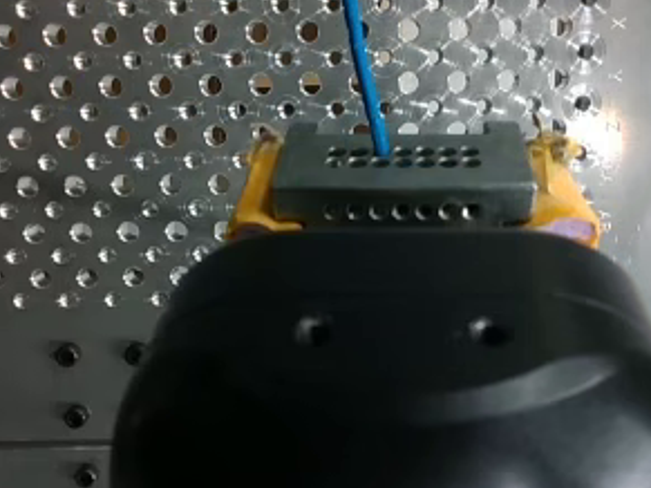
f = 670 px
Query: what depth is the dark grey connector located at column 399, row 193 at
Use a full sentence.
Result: From the viewpoint of this photo, the dark grey connector located at column 399, row 193 is 4.7 inches away.
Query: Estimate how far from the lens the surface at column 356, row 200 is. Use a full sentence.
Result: The surface at column 356, row 200 has a depth from the camera of 4.8 inches.
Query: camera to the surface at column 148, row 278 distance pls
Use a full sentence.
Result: The z-distance from the camera to the surface at column 148, row 278 is 11.8 inches.
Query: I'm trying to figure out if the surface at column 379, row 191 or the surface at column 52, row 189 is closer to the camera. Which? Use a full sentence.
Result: Between the surface at column 379, row 191 and the surface at column 52, row 189, the one closer to the camera is the surface at column 379, row 191.
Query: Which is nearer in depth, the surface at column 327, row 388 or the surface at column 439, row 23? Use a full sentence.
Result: In the comparison between the surface at column 327, row 388 and the surface at column 439, row 23, the closer to the camera is the surface at column 327, row 388.
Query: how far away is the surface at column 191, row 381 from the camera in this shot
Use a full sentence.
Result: Along the camera's viewing axis, the surface at column 191, row 381 is 3.0 inches out.
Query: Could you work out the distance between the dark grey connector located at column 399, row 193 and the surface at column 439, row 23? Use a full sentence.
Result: The estimated distance from the surface at column 439, row 23 to the dark grey connector located at column 399, row 193 is 6.6 inches.
